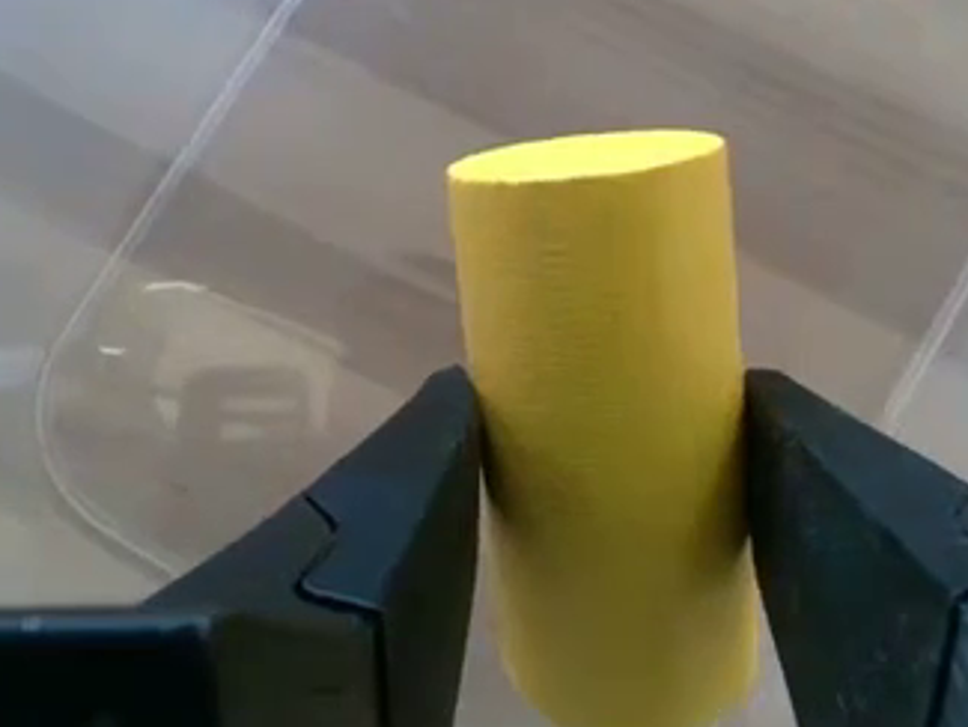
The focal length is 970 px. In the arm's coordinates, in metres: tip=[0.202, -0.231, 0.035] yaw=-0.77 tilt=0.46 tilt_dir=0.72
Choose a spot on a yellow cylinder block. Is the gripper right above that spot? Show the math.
Yellow cylinder block: at (600, 409)
Where the gripper would land: (616, 410)
Offset right in the picture ≈ -0.004 m
Offset up in the picture ≈ 0.001 m
Picture right, in the arm's axes = (cos(yaw), sin(yaw)) = (cos(-0.77), sin(-0.77)) = (0.718, -0.696)
Picture up, in the arm's axes = (-sin(yaw), cos(yaw)) = (0.696, 0.718)
Move = offset right × picture right + offset up × picture up = -0.004 × (0.718, -0.696) + 0.001 × (0.696, 0.718) = (-0.002, 0.004) m
Target = tip + move = (0.202, -0.231) + (-0.002, 0.004) = (0.200, -0.227) m
Distance to move = √((-0.002)² + 0.004²) = 0.004 m
Lined up (within 0.02 m)? 0.004 < 0.02, so yes
